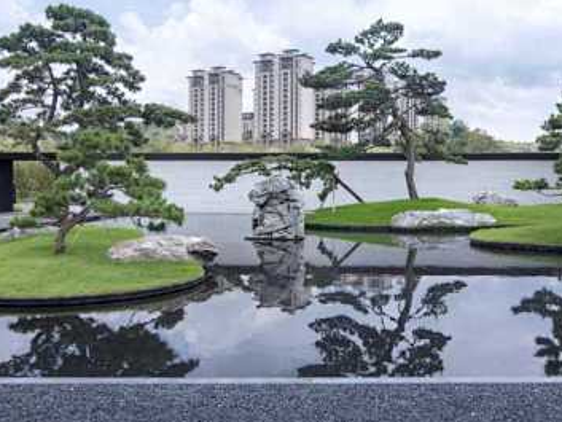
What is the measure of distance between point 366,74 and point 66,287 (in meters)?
12.8

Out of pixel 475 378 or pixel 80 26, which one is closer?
pixel 475 378

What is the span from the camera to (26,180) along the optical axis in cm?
2523

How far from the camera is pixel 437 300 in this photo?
22.3 feet

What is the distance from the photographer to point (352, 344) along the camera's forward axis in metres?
5.04

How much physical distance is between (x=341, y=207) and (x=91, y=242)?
940 centimetres

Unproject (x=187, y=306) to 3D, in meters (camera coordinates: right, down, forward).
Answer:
(-1.07, 1.11, 6.86)

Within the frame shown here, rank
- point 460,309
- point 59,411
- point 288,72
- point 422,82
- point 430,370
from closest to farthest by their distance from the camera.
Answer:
point 59,411
point 430,370
point 460,309
point 422,82
point 288,72

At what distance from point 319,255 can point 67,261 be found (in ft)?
14.9

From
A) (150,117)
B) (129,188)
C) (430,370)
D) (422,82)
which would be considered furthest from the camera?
(422,82)

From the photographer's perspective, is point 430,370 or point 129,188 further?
point 129,188

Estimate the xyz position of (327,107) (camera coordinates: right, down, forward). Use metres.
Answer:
(1.45, -3.19, 17.07)

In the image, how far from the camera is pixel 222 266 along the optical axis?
9.75 meters

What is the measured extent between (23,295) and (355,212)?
11.5 metres

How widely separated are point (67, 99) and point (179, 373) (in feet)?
39.6

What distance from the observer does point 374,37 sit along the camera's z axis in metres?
17.3

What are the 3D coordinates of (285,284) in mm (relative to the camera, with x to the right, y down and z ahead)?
(96, 1037, 8120)

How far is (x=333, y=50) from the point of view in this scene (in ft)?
57.5

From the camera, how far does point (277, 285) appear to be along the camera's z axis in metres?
8.01

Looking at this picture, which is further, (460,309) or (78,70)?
(78,70)

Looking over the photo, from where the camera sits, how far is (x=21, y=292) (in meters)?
7.23

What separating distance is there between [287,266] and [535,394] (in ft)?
21.2

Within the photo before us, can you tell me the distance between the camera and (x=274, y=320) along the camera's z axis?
6.05 m
